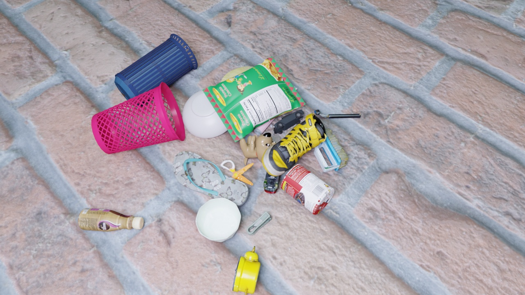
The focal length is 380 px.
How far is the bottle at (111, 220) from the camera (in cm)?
101.2
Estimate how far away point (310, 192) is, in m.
0.97
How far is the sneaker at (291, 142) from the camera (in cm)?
102.6
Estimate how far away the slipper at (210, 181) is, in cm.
105.5
